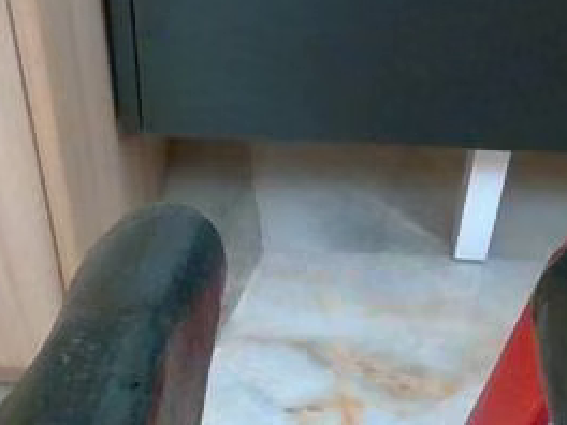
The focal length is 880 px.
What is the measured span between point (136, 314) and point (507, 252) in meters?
0.95

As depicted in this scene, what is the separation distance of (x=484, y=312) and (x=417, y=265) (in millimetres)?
96

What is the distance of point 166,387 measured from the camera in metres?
0.07

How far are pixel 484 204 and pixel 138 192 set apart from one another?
0.36 meters

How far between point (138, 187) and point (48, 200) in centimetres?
24.5

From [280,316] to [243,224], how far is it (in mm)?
150

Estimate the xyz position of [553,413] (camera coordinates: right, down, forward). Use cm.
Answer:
(3.2, 2.4, 10.2)

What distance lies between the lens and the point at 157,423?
0.07m

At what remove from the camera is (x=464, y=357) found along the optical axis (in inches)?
33.81

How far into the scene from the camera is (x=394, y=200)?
1.05 meters

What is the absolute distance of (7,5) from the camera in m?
0.51

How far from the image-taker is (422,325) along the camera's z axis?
2.920ft

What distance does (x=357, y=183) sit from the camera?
1.07 meters

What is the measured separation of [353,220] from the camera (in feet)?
3.33

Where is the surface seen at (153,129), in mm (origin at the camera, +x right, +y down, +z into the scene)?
(-115, -72, 758)

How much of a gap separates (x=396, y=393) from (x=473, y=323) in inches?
5.15

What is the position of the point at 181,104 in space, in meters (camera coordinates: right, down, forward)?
(-0.088, -0.092, 0.740)

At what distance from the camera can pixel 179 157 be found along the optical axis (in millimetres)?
1095
